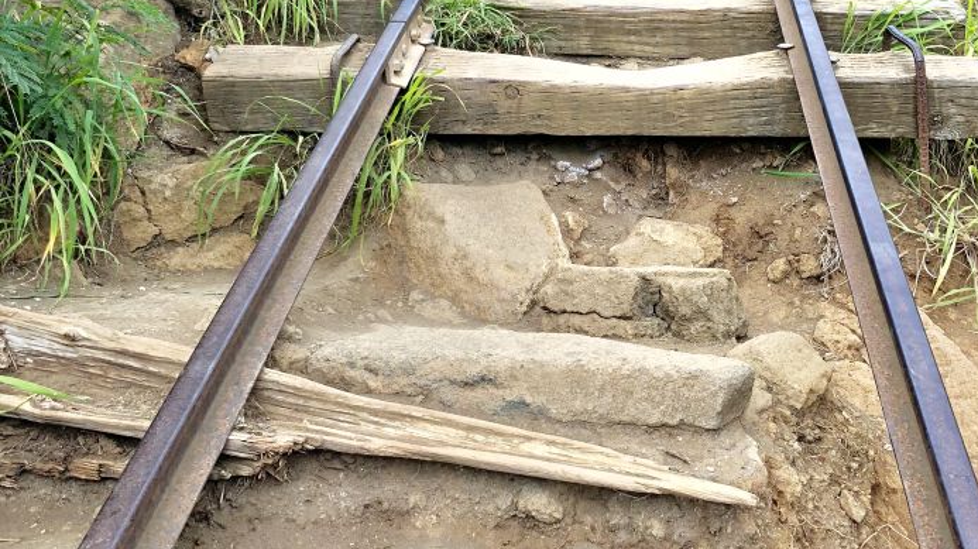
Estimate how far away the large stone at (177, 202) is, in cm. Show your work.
Opposite edges: (113, 213), (261, 187)
True span ≈ 37.5 cm
Apparent span = √((261 − 113)² + (213 − 187)²) = 150 px
Focal length ≈ 950 px
Distance = focal length × true span ÷ apparent span = 950 × 37.5 ÷ 150 = 237.5 cm
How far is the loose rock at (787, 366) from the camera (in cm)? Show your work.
Opposite edges: (753, 337), (815, 403)
True span ≈ 18.4 cm
Apparent span = √((815 − 753)² + (403 − 337)²) = 91 px
Distance = focal length × true span ÷ apparent span = 950 × 18.4 ÷ 91 = 192.1 cm
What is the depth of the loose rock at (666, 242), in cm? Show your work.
Opposite edges: (610, 249), (723, 250)
True span ≈ 28.2 cm
Apparent span = √((723 − 610)² + (250 − 249)²) = 113 px
Distance = focal length × true span ÷ apparent span = 950 × 28.2 ÷ 113 = 237.1 cm
